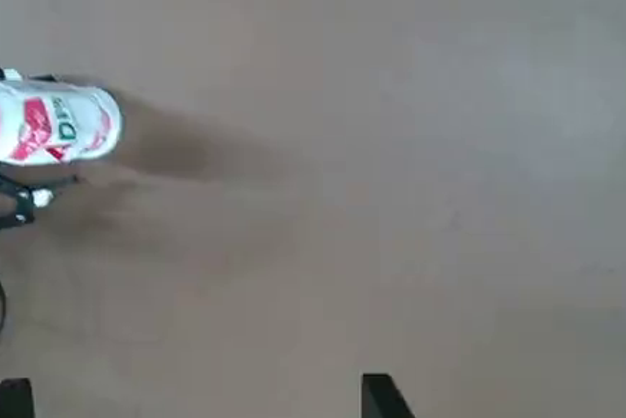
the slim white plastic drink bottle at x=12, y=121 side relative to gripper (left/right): left
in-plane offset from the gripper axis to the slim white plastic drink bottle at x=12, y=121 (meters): 0.130 left, 0.072 up
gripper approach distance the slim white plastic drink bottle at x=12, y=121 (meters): 0.199
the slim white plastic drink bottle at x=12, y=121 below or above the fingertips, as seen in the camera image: above
